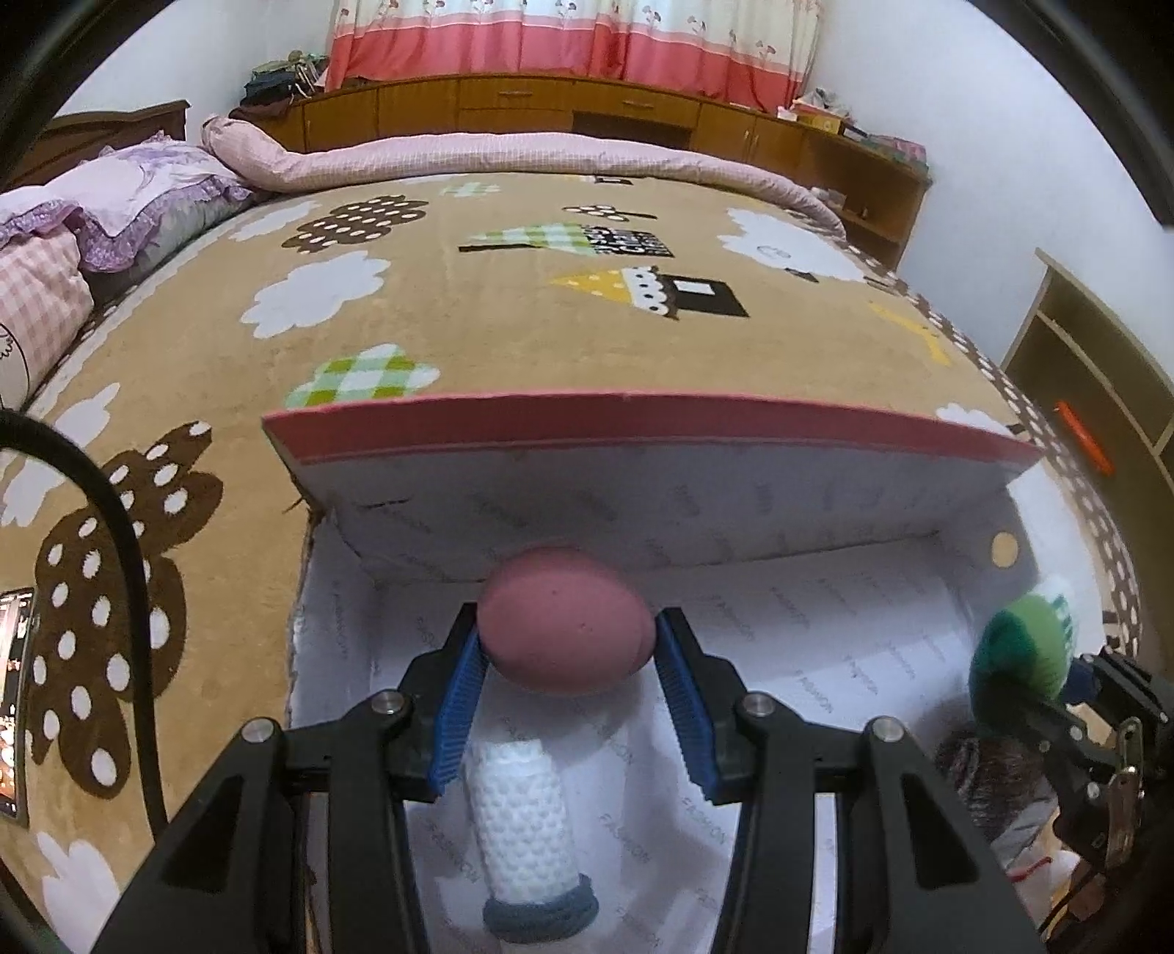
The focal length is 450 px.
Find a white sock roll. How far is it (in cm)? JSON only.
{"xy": [525, 823], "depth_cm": 9.0}
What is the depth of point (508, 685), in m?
0.135
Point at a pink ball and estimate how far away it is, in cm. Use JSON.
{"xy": [566, 621], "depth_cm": 9.8}
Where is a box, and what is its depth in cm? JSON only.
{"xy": [661, 441], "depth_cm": 9.6}
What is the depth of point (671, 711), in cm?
9.6
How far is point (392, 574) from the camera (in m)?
0.142
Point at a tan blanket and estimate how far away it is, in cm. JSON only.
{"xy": [441, 309], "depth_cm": 32.5}
